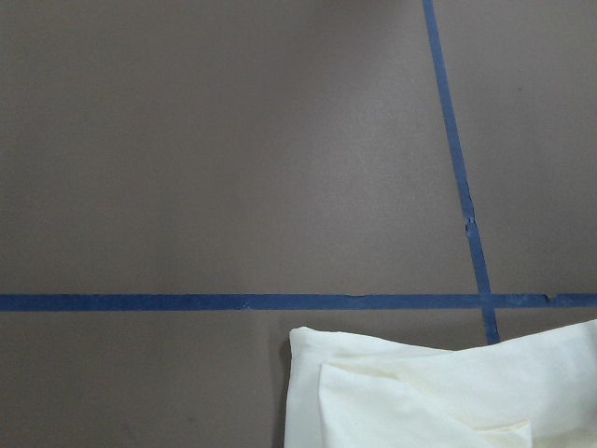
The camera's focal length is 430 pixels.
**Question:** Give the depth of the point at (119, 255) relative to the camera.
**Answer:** The depth is 10.8 inches.

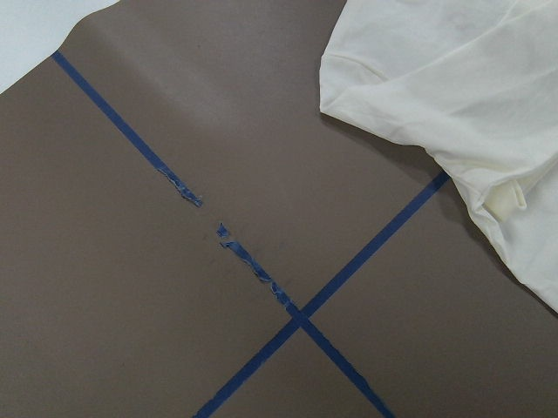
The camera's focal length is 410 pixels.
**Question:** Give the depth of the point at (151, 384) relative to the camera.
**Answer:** The depth is 14.0 inches.

